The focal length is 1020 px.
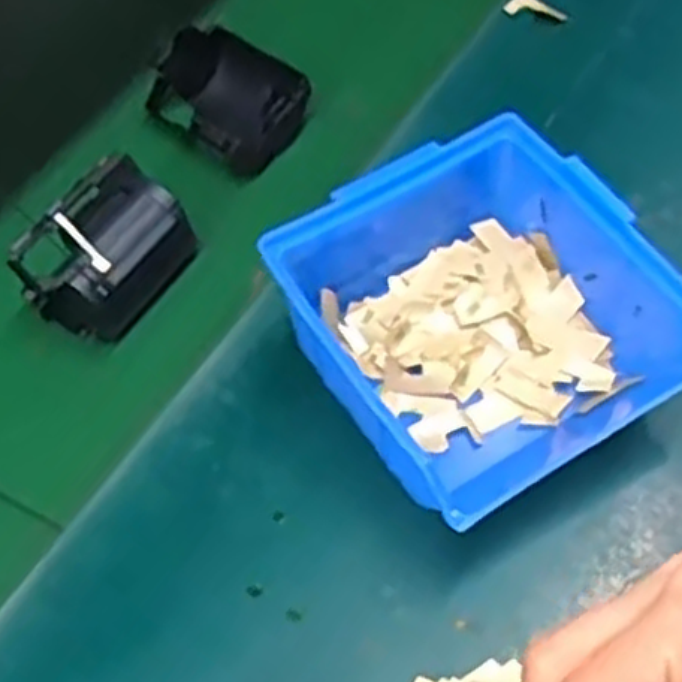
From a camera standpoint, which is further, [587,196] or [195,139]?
[195,139]

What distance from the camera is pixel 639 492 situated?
39.4 centimetres

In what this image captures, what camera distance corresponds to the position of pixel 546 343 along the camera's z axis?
1.383 feet

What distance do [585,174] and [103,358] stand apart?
0.224m

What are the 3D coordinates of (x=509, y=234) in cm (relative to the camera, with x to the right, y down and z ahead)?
(7.5, -4.6, 45.0)

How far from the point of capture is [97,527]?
0.404 m

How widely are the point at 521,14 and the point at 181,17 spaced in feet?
1.709

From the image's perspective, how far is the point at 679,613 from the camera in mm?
232

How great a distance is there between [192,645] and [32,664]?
0.057 metres

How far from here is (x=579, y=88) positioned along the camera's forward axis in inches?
20.42

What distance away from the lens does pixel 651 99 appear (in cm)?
52.2

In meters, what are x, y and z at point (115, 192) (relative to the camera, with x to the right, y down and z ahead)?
(-0.095, -0.062, 0.465)

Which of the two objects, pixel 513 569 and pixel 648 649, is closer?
pixel 648 649

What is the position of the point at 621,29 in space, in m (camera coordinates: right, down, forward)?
(0.150, -0.164, 0.549)

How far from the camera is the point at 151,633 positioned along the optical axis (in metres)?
0.381

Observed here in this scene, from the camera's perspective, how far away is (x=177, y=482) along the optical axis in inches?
16.30

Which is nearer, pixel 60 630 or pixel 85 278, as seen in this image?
pixel 60 630

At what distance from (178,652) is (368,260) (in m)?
0.184

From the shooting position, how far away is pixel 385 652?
366 mm

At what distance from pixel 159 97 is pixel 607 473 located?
0.955 ft

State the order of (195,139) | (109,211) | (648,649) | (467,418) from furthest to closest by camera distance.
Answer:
1. (195,139)
2. (109,211)
3. (467,418)
4. (648,649)

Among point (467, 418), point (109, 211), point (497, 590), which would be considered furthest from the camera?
point (109, 211)

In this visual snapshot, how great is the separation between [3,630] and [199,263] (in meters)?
0.188
